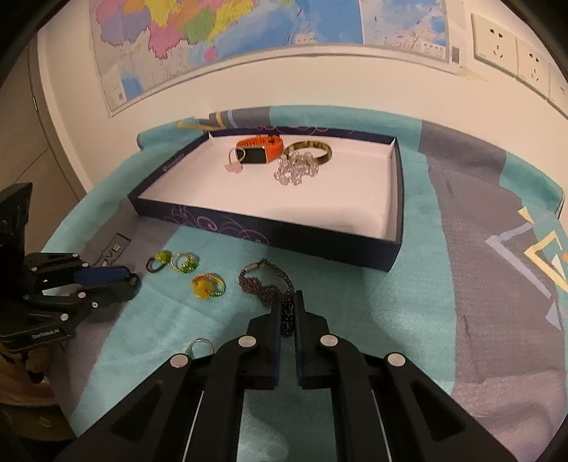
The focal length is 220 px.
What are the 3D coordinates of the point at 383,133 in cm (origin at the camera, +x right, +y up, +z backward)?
(15.4, 17.7, -28.3)

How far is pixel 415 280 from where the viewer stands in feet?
0.445

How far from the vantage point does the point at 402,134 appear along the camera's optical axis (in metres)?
0.271

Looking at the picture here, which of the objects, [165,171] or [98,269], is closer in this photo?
[98,269]

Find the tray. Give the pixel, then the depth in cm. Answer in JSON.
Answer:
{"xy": [391, 248], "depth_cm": 12.6}

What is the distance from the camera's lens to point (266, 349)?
0.077 m

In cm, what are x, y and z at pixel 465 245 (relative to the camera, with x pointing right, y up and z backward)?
(16.1, 0.1, -14.5)

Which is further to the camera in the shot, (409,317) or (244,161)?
(244,161)

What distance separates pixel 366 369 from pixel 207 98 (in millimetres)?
500

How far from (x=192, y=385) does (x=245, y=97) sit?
435 millimetres

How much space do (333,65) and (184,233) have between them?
0.326 metres

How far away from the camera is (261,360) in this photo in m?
0.072

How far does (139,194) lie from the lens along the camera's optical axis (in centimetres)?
23.5

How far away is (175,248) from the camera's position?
18.9cm

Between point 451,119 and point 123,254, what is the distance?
0.493 m

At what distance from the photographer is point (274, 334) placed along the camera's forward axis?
0.272 ft

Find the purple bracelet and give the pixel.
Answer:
[266,284]

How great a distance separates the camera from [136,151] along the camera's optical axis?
56.0 cm

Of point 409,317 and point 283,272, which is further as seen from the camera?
point 283,272
